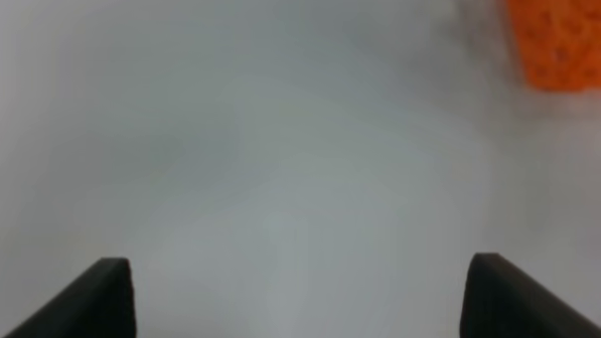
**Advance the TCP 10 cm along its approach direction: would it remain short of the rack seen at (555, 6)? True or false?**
True.

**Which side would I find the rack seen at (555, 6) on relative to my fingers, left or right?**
Right.

